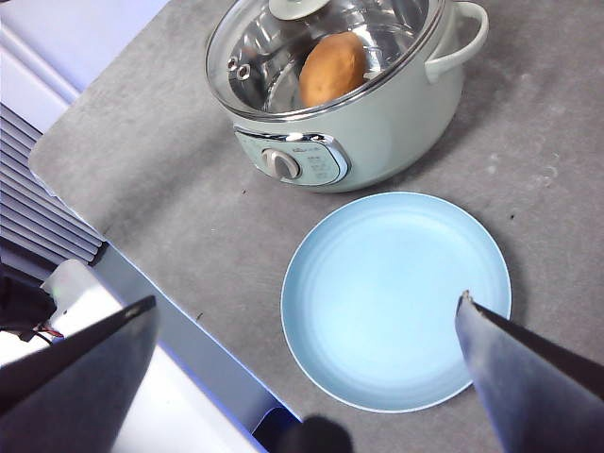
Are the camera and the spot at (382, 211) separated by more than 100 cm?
no
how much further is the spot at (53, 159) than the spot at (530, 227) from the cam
35.1 cm
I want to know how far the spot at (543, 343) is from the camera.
10.1 cm
